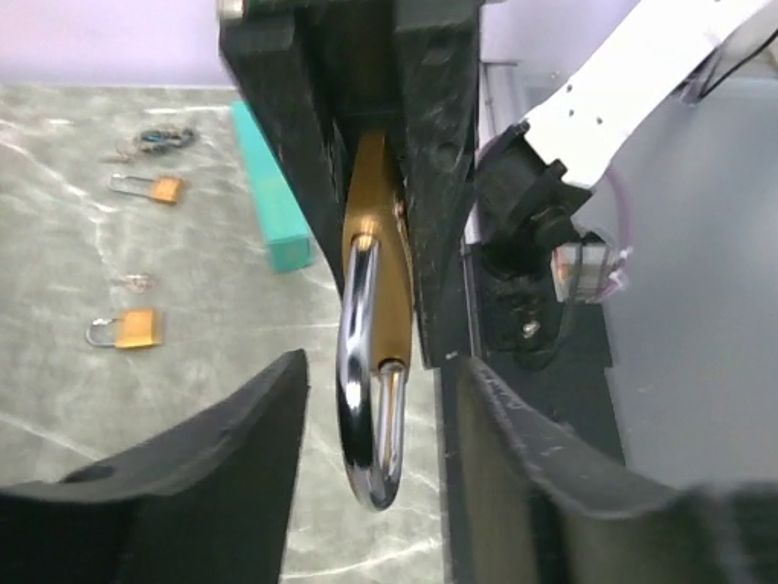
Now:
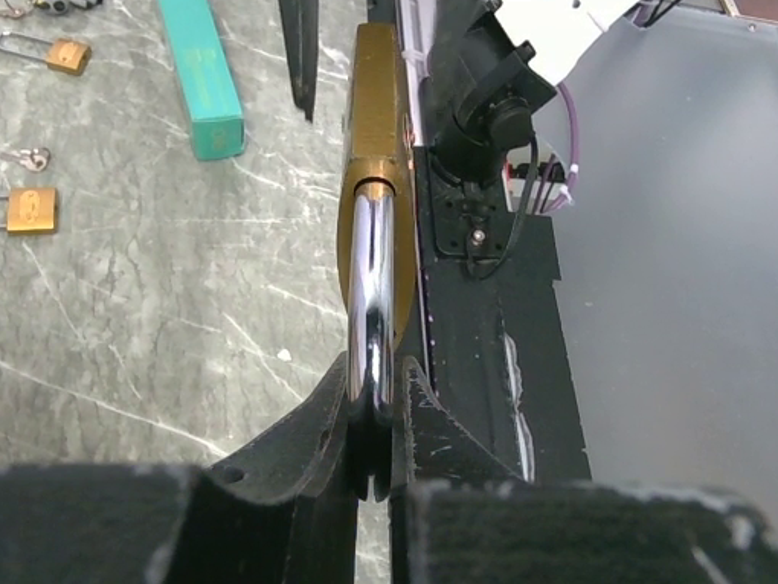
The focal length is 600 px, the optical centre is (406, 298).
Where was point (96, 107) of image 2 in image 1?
[187, 232]
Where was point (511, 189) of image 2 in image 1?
[563, 280]
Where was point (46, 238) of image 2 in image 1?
[146, 352]
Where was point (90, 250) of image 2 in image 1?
[182, 361]
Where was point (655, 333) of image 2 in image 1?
[716, 417]
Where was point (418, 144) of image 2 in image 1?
[471, 242]
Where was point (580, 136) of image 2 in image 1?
[631, 220]
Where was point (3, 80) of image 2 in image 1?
[114, 215]
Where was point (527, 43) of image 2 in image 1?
[557, 161]
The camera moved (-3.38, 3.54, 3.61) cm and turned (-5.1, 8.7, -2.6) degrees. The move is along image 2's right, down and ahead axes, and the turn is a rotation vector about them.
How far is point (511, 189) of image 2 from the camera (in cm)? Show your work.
In image 1: (563, 280)
Lens distortion: small
With the camera's turn undone = (563, 280) rotated by (5.1, -8.7, 2.6) degrees = (471, 232)
Disparity in y = 232 - 189 = 43 px
Pixels from centre = 232 - 298 = -66 px
Depth = (focal length * move down - pixels from centre * move ahead) / disparity = (600 * 3.54 - (-66) * 3.61) / 43 = (2124 - (-238.26)) / 43 = 2362.26 / 43 = 54.9 cm
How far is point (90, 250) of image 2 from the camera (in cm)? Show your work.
In image 1: (182, 361)
Lens distortion: small
With the camera's turn undone = (182, 361) rotated by (5.1, -8.7, 2.6) degrees = (71, 297)
Disparity in y = 297 - 250 = 47 px
Pixels from centre = 297 - 298 = -1 px
Depth = (focal length * move down - pixels from centre * move ahead) / disparity = (600 * 3.54 - (-1) * 3.61) / 47 = (2124 - (-3.61)) / 47 = 2127.61 / 47 = 45.3 cm
